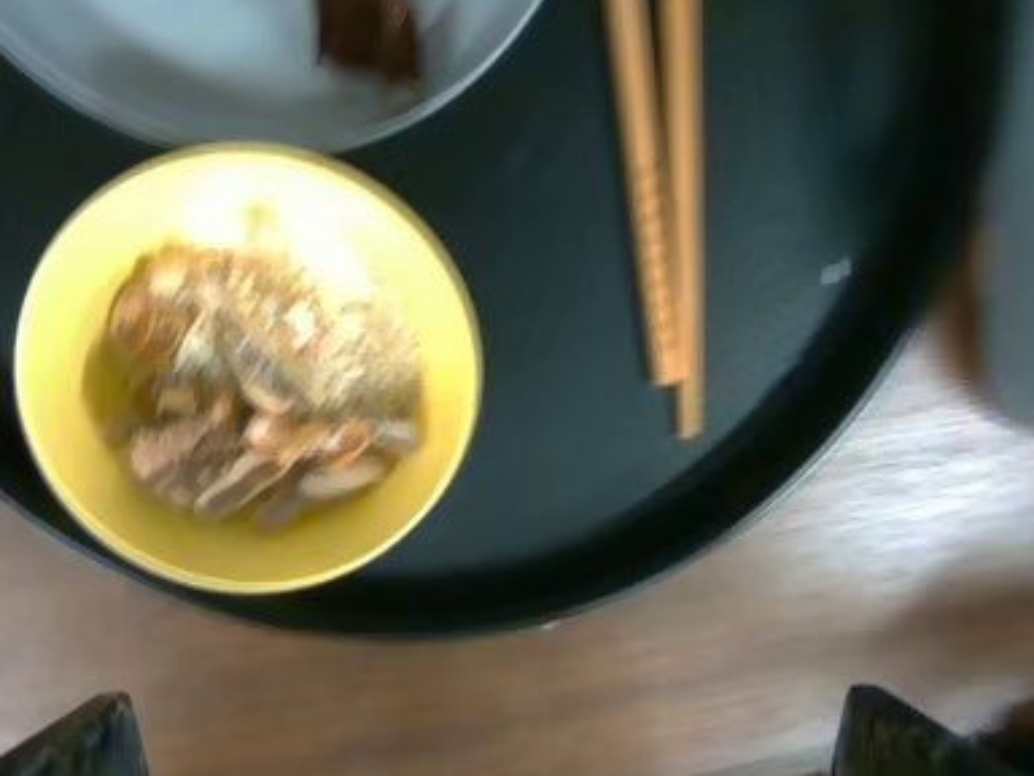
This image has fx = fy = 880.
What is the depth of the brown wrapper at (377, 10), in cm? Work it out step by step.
True size ~ 2.5 cm
Edge pixels: (319, 15), (410, 8)
Size in the image = sqrt((410 - 319)**2 + (15 - 8)**2) = 91 px
Distance = focal length * true size / size in the image = 880 * 2.5 / 91 = 24.2 cm
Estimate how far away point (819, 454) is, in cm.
29.9
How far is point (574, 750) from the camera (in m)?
0.338
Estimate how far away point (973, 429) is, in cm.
33.1
